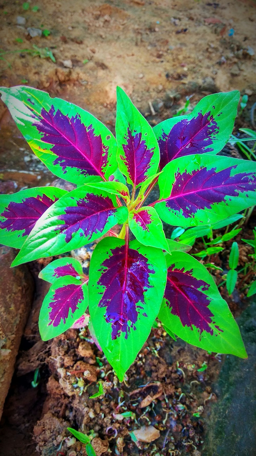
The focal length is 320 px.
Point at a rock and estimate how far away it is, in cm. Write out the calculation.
Position in the image: (146, 433)
Edges: (134, 433), (159, 433)
Apparent size = 159 − 134 = 25 px
Real size ≈ 2.2 cm
Depth = focal length × real size / apparent size = 320 × 2.2 / 25 = 28.2 cm
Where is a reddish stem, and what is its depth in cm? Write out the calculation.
Position in the image: (148, 192)
Edges: (137, 209), (157, 175)
Apparent size = √((157 − 137)² + (209 − 175)²) = 39 px
Real size ≈ 3.2 cm
Depth = focal length × real size / apparent size = 320 × 3.2 / 39 = 26.3 cm
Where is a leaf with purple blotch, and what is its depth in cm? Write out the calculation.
Position in the image: (125, 297)
Edges: (119, 379), (130, 241)
Apparent size = √((130 − 119)² + (379 − 241)²) = 138 px
Real size ≈ 8.7 cm
Depth = focal length × real size / apparent size = 320 × 8.7 / 138 = 20.2 cm
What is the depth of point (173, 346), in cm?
31.4
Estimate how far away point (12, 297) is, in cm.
32.6
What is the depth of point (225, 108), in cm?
23.9
